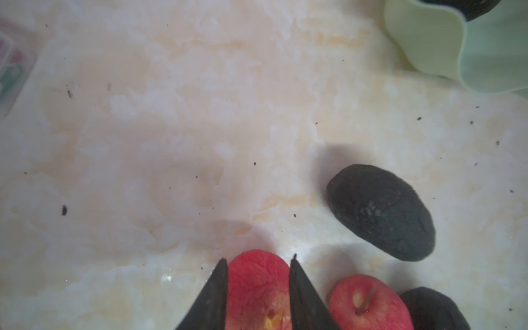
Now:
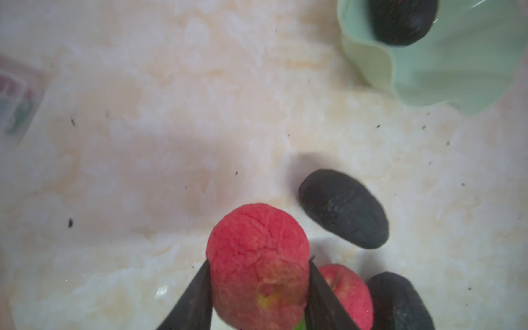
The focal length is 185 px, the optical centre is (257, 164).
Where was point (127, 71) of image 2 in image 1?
[133, 37]
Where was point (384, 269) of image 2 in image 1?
[417, 283]
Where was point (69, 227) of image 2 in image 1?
[63, 215]
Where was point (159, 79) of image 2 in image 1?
[169, 48]
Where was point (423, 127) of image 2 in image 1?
[471, 122]
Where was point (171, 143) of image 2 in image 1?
[181, 124]
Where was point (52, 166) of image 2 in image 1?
[44, 144]
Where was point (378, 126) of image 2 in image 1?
[419, 118]
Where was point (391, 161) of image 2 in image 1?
[431, 159]
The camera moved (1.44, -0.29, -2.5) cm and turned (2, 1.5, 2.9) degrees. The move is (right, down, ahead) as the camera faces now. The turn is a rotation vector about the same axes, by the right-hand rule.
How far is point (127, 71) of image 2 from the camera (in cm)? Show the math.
Match in image 1: (133, 37)
Lens distortion: small, but non-square pixels can throw off triangulation
Estimated depth ≈ 16.9 cm
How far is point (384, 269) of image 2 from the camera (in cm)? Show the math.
Match in image 1: (417, 283)
Lens distortion: small, but non-square pixels can throw off triangulation
Estimated depth ≈ 20.5 cm
